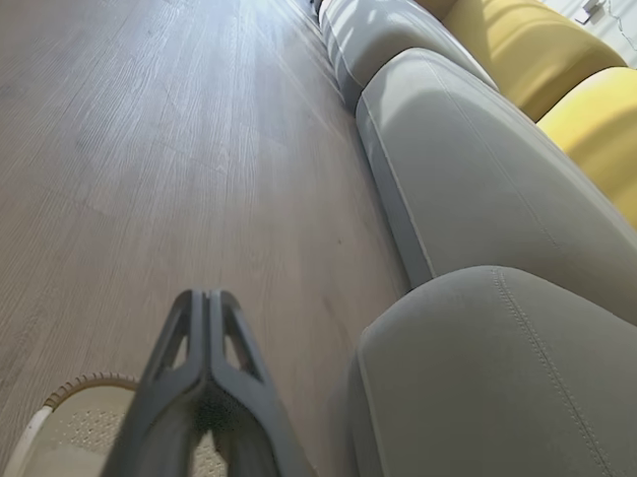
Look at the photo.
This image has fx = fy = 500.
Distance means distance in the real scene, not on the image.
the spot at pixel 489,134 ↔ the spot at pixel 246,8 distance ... 1.38 m.
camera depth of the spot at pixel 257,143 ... 1.28 m.
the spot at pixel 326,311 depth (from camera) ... 0.95 m.
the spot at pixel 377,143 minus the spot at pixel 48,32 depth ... 0.46 m.
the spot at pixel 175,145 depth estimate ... 1.04 m.
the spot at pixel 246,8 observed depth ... 2.14 m.
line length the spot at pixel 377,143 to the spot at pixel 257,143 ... 0.39 m.
